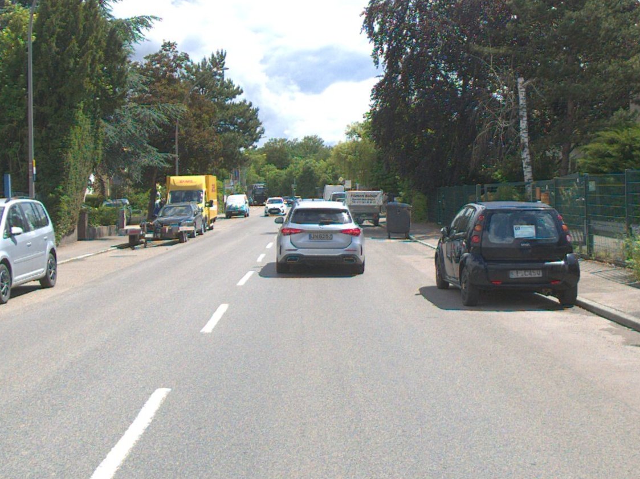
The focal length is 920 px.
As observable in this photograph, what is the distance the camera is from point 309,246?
17.7m

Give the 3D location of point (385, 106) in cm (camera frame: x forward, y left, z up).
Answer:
(4246, -304, 587)

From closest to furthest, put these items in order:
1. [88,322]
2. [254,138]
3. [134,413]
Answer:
[134,413]
[88,322]
[254,138]

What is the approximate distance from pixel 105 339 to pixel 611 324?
6.06 m

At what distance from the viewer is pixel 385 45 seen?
41.8 metres

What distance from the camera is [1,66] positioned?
30885 mm

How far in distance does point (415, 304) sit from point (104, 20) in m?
29.5

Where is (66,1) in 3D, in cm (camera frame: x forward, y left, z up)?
(3195, 883, 792)

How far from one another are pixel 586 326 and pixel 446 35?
103 ft

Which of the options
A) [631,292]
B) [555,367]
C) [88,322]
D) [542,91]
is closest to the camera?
[555,367]

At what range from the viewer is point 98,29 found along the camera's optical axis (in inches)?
1259

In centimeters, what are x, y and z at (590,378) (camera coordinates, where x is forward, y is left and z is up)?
(793, -232, -114)

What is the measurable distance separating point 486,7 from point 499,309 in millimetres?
30377

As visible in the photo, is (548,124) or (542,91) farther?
(548,124)

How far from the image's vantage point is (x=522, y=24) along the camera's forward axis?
39.7 meters

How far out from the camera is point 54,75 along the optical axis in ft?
103

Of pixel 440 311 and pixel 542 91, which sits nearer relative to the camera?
pixel 440 311

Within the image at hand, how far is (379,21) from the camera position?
42.3 metres

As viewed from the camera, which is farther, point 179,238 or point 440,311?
point 179,238

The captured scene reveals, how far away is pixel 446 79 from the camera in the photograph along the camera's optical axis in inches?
1713

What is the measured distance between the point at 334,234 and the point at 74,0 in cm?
1858

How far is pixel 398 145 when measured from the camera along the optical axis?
43.8 meters

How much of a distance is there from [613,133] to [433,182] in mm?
11078
